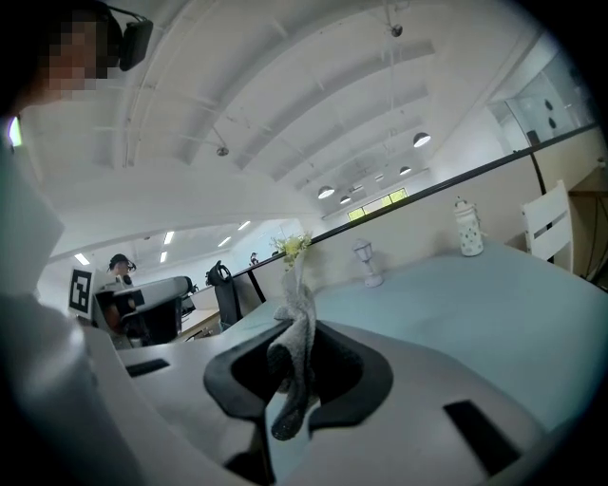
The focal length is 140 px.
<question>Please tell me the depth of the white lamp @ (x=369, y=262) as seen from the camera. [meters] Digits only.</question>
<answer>0.51</answer>
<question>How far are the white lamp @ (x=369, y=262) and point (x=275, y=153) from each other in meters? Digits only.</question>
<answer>3.89</answer>
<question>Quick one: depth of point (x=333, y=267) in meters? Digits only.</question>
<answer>0.69</answer>
